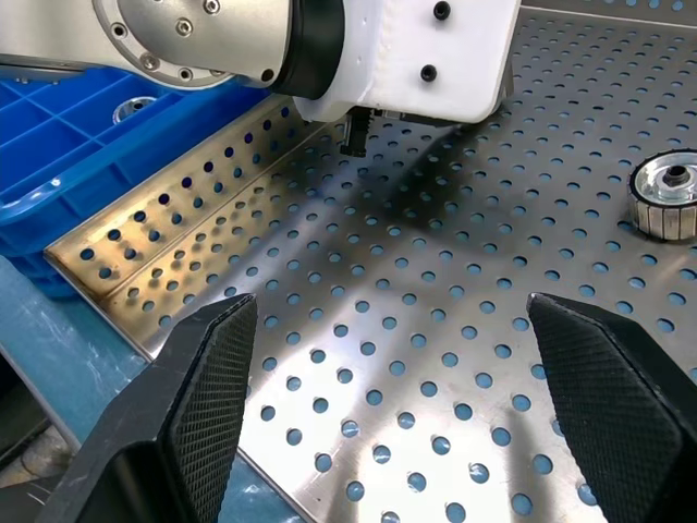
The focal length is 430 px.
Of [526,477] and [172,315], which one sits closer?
[526,477]

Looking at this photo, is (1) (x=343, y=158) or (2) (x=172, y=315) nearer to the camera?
(2) (x=172, y=315)

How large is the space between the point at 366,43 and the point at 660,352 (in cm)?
12.7

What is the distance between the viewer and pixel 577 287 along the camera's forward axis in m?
0.183

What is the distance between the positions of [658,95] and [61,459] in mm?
1106

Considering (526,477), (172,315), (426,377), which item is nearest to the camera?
(526,477)

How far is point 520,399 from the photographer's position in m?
0.158

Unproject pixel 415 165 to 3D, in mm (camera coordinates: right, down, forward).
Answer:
(43, -56, 249)

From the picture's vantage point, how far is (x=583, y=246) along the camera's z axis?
0.196 meters

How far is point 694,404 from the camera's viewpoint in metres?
0.060

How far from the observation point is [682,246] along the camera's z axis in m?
0.187

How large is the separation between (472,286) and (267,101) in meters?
0.151

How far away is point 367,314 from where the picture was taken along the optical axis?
0.191 meters

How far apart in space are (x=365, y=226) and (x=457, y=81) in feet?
0.316

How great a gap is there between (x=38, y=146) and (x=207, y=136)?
0.414 feet

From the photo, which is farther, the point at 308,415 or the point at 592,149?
the point at 592,149

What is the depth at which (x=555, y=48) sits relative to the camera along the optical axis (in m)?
0.310

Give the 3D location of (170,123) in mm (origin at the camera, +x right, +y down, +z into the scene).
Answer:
(-82, -67, 208)

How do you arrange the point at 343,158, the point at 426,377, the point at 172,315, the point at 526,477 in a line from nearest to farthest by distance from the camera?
1. the point at 526,477
2. the point at 426,377
3. the point at 172,315
4. the point at 343,158

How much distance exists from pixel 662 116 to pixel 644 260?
4.44 inches

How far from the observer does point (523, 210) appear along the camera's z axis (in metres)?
0.217

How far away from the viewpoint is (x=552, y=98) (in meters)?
0.271

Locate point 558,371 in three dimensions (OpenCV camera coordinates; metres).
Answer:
(0.046, 0.023, 0.090)
